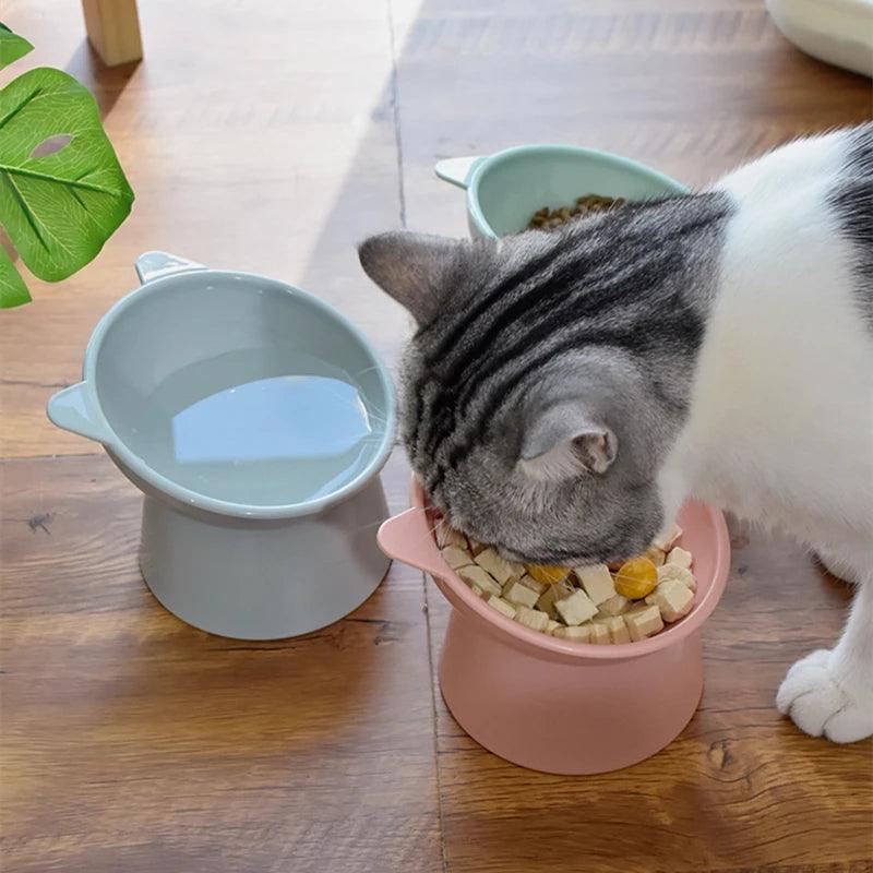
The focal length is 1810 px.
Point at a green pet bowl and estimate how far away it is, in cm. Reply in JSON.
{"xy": [546, 182], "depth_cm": 95.5}
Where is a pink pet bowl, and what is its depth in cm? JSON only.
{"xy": [565, 676], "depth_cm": 76.6}
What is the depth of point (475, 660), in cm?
78.7
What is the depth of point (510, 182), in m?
0.941
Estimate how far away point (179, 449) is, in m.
0.848
